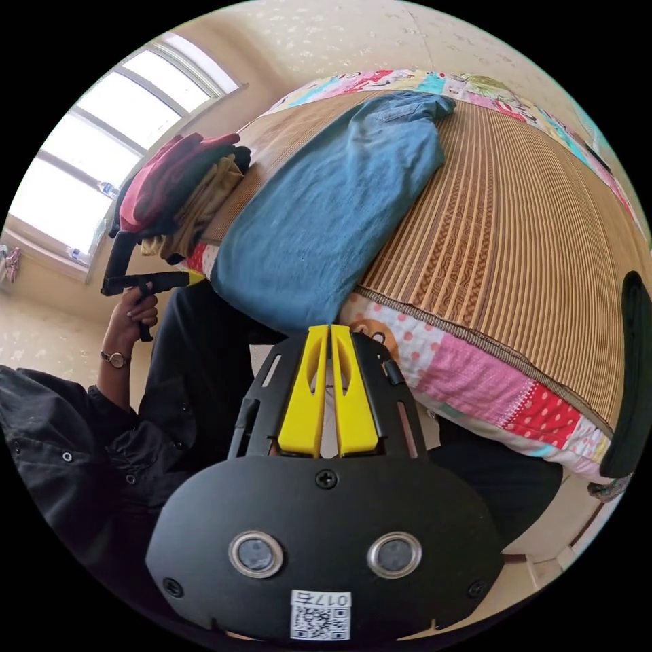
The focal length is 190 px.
**What is the true 3D distance from the spot at [475, 363] to the spot at [291, 257] in metres? Leave out the unit.**
0.23

**the camera and the spot at [356, 398] less than 0.15m apart? Write 1 for yes and 0 for no.**
1

**Which sits in front relative to the camera, the spot at [475, 363] or the spot at [286, 365]?**
spot at [286, 365]

**Which would the camera see as farther away: the spot at [460, 297] or the spot at [319, 302]?**
spot at [319, 302]

**Compute the depth of the spot at [291, 257] in camera coordinates. Give it in metres. Leave out the unit.**
0.22

**What is the direct line distance between the spot at [286, 365] and the spot at [174, 428] in metres? Leave out the unit.**
0.28

**Can you tell how far the spot at [174, 428] is from the camera in metres? Leave out the unit.**
0.21

